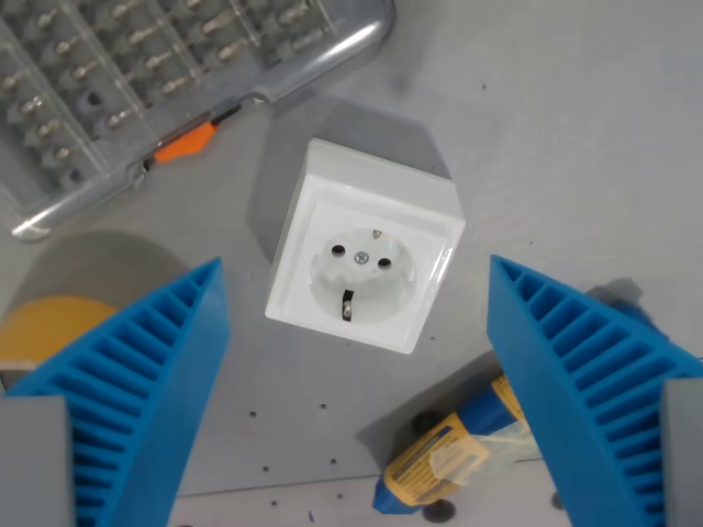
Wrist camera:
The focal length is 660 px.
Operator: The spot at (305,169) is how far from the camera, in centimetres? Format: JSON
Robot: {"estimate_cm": 24.2}
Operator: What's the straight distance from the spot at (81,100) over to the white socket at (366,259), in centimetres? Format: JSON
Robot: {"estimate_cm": 12.2}
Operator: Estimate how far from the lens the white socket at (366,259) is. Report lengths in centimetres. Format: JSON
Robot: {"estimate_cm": 26.1}
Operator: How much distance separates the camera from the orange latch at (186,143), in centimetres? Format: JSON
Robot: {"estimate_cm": 25.4}
